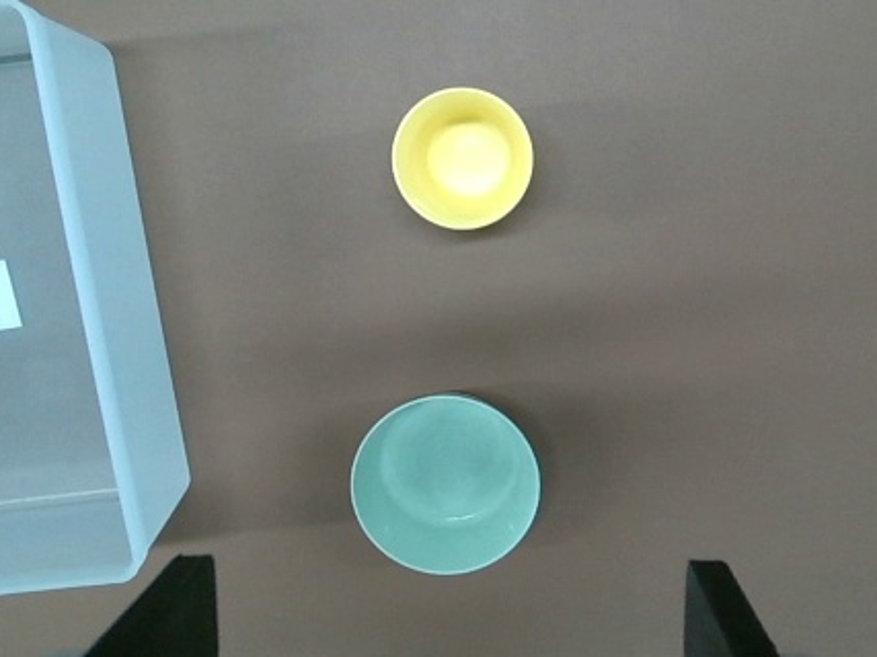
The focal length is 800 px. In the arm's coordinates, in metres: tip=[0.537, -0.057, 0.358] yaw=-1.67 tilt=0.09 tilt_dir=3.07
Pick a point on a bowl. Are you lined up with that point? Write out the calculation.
Bowl: at (446, 473)
Where the gripper would land: (488, 265)
Error right in the picture: about -0.032 m
Error up in the picture: about -0.144 m
Picture right, in the arm's axes = (cos(yaw), sin(yaw)) = (cos(-1.67), sin(-1.67)) = (-0.099, -0.995)
Picture up, in the arm's axes = (-sin(yaw), cos(yaw)) = (0.995, -0.099)
Move = error right * picture right + error up * picture up = -0.032 * (-0.099, -0.995) + (-0.144) * (0.995, -0.099) = (-0.140, 0.046) m
New position = tip + move = (0.537, -0.057) + (-0.140, 0.046) = (0.397, -0.011) m
Distance to move = sqrt((-0.140)^2 + 0.046^2) = 0.147 m
Lined up (within 0.02 m)? 0.147 >= 0.02, so no
